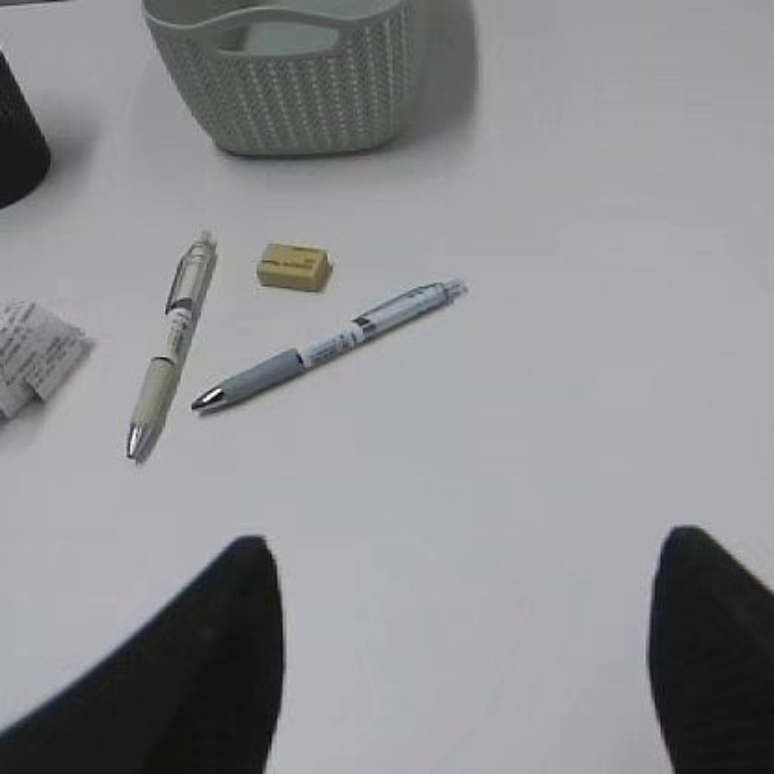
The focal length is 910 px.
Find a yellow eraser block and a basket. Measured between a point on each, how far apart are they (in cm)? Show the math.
Yellow eraser block: at (285, 265), depth ≈ 46.3 cm
Basket: at (294, 75), depth ≈ 47.8 cm
Gap in the image plane ≈ 10.1 cm
Depth gap = 47.8 - 46.3 = 1.5 cm
Distance = √(gap in the image plane² + depth gap²) = √(10.1² + 1.5²) = 10.2 cm
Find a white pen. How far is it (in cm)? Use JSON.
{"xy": [183, 307], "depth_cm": 45.2}
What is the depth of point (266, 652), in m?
0.111
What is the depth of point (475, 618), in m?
0.353
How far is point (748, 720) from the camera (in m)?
0.086
